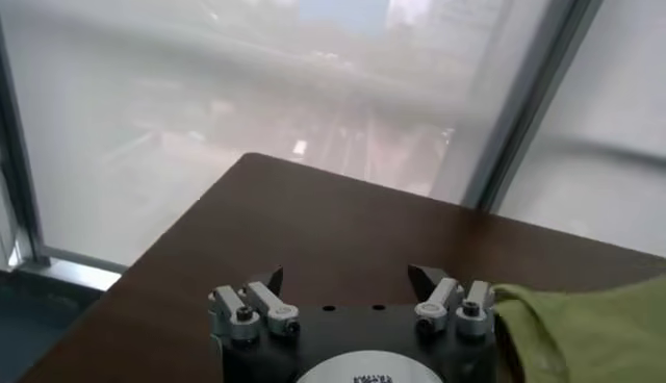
So how far away from us is pixel (x=436, y=30) in this picture? (in inches)
Answer: 26.2
For this image, is pixel (x=475, y=188) less than 76 in away from the camera?
Answer: Yes.
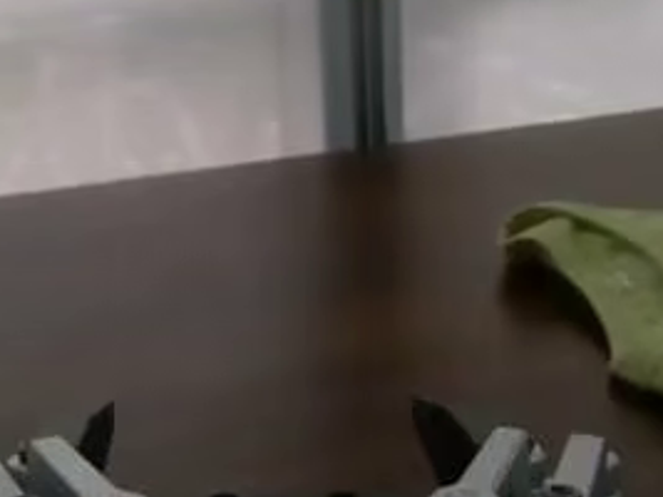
So how far away from us is pixel (x=383, y=85) in this picture? (in inches)
Answer: 36.6
For this image, is pixel (x=502, y=187) less than 10 in away from the camera?
Answer: No.
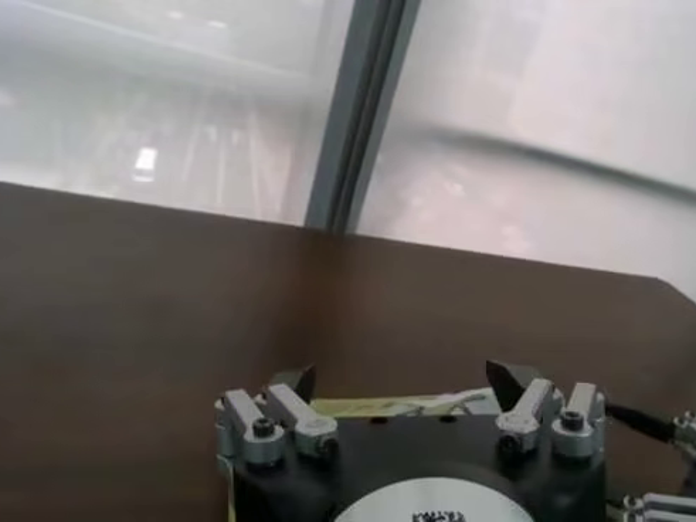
So how far away from us is pixel (x=231, y=322) in this picture? (in inches)
Answer: 18.5
For this image, is pixel (x=452, y=34) less than 51 in away from the camera?
Answer: Yes.
